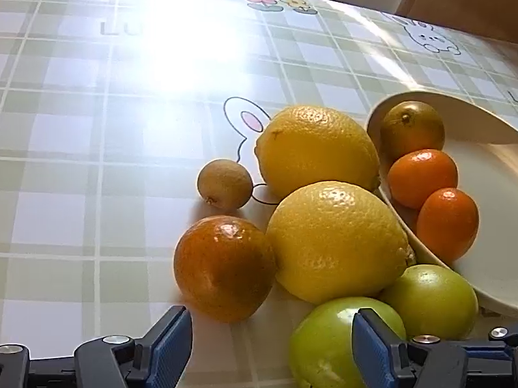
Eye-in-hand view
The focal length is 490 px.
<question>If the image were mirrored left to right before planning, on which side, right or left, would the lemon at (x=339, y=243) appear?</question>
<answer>Left.</answer>
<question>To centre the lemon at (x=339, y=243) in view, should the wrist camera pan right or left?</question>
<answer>Right.</answer>
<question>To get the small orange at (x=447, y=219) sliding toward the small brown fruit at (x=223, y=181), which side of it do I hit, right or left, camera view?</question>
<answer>Right.</answer>
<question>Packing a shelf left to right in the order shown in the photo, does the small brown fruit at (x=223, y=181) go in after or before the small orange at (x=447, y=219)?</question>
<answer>Before.</answer>
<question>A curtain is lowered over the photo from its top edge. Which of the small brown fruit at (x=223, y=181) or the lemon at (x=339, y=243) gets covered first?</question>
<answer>The small brown fruit.</answer>
